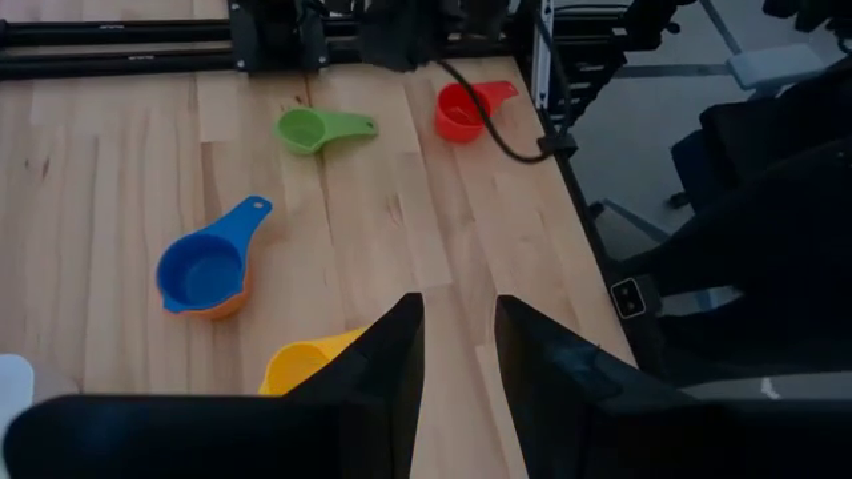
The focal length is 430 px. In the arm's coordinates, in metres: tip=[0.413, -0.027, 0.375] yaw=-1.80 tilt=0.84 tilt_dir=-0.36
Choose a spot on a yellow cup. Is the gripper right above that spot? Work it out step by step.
Yellow cup: at (302, 357)
Spot straight below the gripper: (390, 433)
Offset right in the image: about -0.093 m
Offset up in the image: about 0.069 m
Image right, in the arm's axes = (cos(yaw), sin(yaw)) = (cos(-1.80), sin(-1.80)) = (-0.227, -0.974)
Image up, in the arm's axes = (-sin(yaw), cos(yaw)) = (0.974, -0.227)
Move = offset right * image right + offset up * image up = -0.093 * (-0.227, -0.974) + 0.069 * (0.974, -0.227) = (0.088, 0.075) m
New position = tip + move = (0.413, -0.027) + (0.088, 0.075) = (0.501, 0.048) m
Distance to move = sqrt(0.088^2 + 0.075^2) = 0.116 m
Lined up (within 0.02 m)? 0.116 >= 0.02, so no
